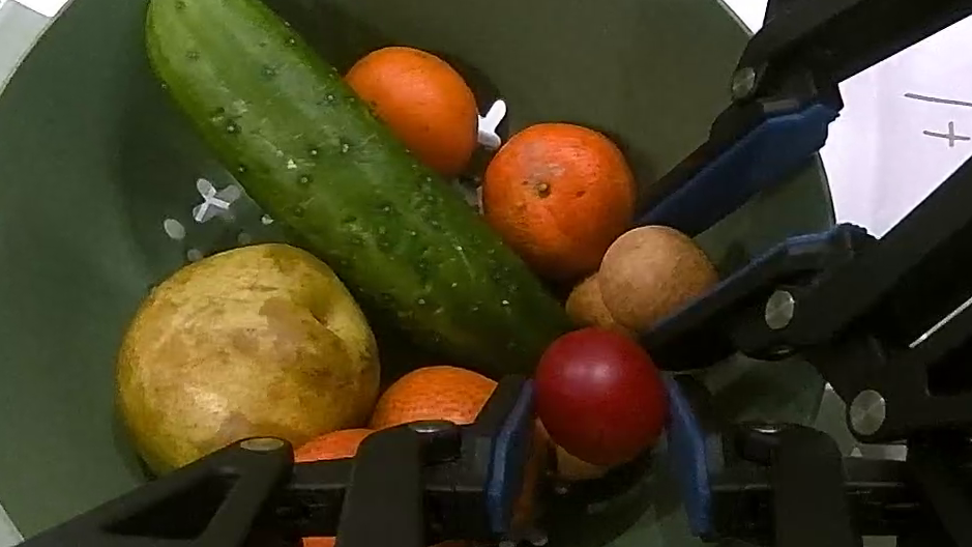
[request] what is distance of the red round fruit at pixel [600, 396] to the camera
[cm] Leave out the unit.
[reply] 14.7
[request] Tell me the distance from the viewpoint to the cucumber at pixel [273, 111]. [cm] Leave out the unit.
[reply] 16.6
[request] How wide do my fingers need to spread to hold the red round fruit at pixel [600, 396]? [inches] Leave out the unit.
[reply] 1.0
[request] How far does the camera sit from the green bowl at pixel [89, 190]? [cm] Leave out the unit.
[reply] 17.2
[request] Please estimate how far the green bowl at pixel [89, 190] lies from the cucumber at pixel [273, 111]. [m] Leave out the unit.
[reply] 0.062
